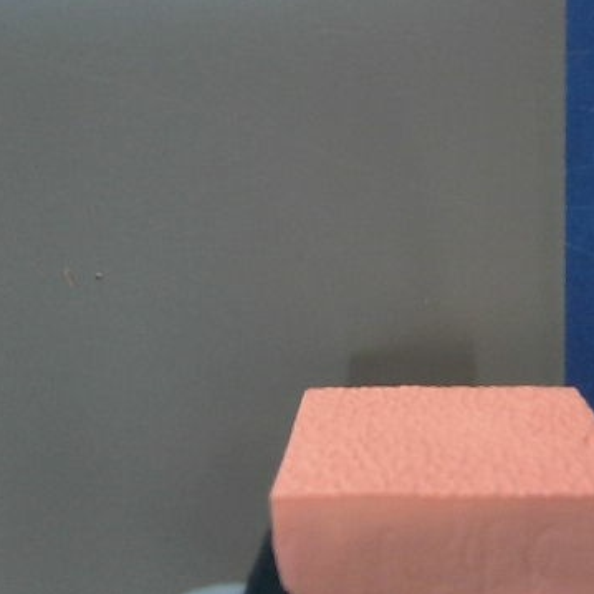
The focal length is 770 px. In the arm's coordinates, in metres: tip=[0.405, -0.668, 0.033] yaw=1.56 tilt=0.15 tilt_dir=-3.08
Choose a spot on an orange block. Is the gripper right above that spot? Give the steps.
Orange block: pixel (455, 522)
Going straight down, the gripper lands at: (447, 537)
Gap right in the picture ≈ 0.001 m
Gap up in the picture ≈ 0.012 m
Picture right, in the arm's axes = (cos(yaw), sin(yaw)) = (cos(1.56), sin(1.56)) = (0.011, 1.000)
Picture up, in the arm's axes = (-sin(yaw), cos(yaw)) = (-1.000, 0.011)
Move = gap right * picture right + gap up * picture up = 0.001 * (0.011, 1.000) + 0.012 * (-1.000, 0.011) = (-0.012, 0.001) m
New position = tip + move = (0.405, -0.668) + (-0.012, 0.001) = (0.393, -0.667) m
Distance to move = sqrt((-0.012)^2 + 0.001^2) = 0.012 m
Lined up (within 0.02 m)? 0.012 < 0.02, so yes
